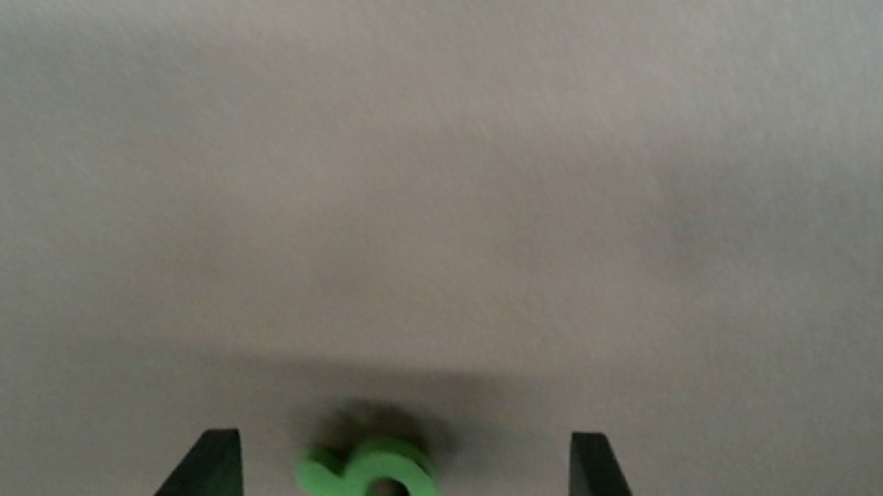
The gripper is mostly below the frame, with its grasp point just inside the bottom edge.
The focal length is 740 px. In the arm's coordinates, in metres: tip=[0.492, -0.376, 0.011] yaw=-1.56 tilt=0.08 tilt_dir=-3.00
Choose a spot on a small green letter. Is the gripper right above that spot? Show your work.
Small green letter: pixel (372, 483)
Where the gripper would land: (406, 464)
Offset right in the picture ≈ -0.008 m
Offset up in the picture ≈ -0.006 m
Picture right, in the arm's axes = (cos(yaw), sin(yaw)) = (cos(-1.56), sin(-1.56)) = (0.011, -1.000)
Picture up, in the arm's axes = (-sin(yaw), cos(yaw)) = (1.000, 0.011)
Move = offset right × picture right + offset up × picture up = -0.008 × (0.011, -1.000) + (-0.006) × (1.000, 0.011) = (-0.006, 0.008) m
Goal = tip + move = (0.492, -0.376) + (-0.006, 0.008) = (0.486, -0.368) m
Length of the move = √((-0.006)² + 0.008²) = 0.010 m
Lined up (within 0.02 m)? 0.010 < 0.02, so yes
